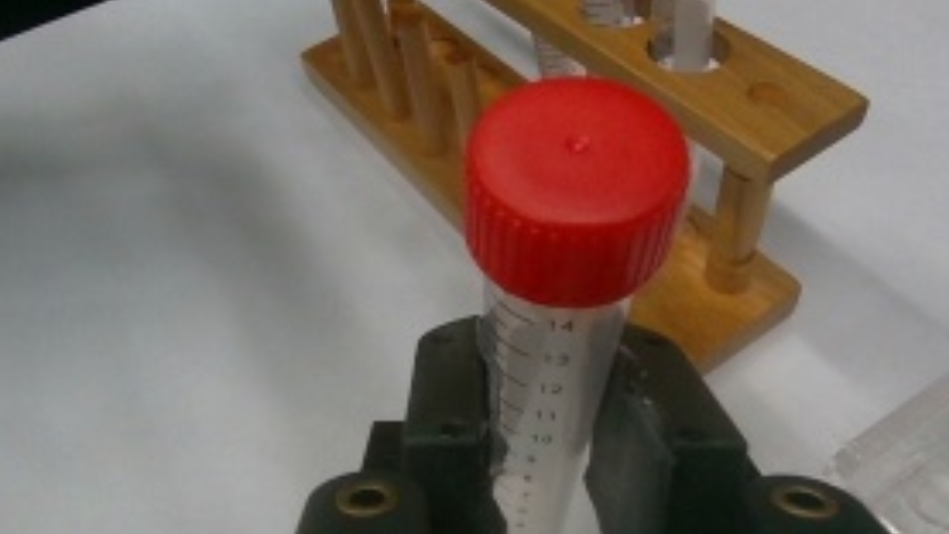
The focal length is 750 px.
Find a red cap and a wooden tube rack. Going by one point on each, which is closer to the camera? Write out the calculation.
Red cap: pixel (577, 159), depth ≈ 5.4 cm
Wooden tube rack: pixel (748, 100), depth ≈ 18.8 cm
Comparison: 5.4 < 18.8
Closer: red cap
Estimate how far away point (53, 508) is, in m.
0.238
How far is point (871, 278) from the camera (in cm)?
25.7
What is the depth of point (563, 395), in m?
0.080
